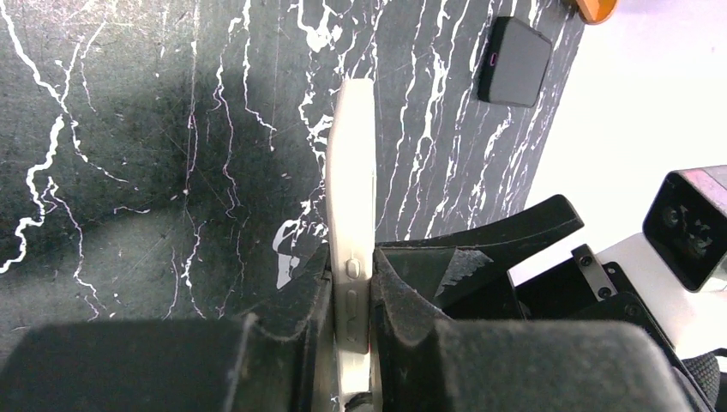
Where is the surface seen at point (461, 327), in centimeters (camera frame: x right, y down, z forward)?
(1.0, 1.1, 3.4)

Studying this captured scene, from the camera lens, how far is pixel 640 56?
21.23 inches

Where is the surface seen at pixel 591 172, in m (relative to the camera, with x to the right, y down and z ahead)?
(0.384, -0.061, 0.601)

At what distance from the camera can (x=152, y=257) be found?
158mm

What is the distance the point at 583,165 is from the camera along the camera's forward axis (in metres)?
0.608

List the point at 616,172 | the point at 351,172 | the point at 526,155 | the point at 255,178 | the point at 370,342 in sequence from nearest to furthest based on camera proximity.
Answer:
1. the point at 351,172
2. the point at 370,342
3. the point at 255,178
4. the point at 526,155
5. the point at 616,172

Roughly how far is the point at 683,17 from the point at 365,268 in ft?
2.173

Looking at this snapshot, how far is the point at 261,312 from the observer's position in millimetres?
82

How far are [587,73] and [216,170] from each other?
631 mm

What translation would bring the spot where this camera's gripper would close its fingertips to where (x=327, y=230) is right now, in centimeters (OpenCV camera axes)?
(-1.7, -0.4, 9.3)

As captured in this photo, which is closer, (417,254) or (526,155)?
(417,254)

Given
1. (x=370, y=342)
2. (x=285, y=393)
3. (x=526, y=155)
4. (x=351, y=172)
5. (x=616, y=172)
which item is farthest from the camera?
(x=616, y=172)

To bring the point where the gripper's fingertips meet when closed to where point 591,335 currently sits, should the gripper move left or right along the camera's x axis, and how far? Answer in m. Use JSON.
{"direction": "right", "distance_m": 0.024}

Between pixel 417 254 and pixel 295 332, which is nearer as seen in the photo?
pixel 295 332

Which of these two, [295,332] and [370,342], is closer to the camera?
[295,332]

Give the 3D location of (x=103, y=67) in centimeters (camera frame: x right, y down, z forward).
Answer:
(-8.5, -4.7, 12.2)

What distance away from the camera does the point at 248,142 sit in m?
0.175

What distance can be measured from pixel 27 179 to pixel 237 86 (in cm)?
8.2

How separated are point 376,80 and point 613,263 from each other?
16.6 centimetres

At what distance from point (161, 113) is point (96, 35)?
1.24 inches

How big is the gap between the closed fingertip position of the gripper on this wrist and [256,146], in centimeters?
7.3

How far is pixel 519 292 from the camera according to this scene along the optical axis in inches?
8.30

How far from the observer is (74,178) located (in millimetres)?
127

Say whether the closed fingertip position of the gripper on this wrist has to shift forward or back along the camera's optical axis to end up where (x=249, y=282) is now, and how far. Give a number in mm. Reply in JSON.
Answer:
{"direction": "forward", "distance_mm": 58}

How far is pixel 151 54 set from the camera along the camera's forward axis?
131 mm

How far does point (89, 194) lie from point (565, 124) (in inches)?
26.29

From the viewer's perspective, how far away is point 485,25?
1.027 feet
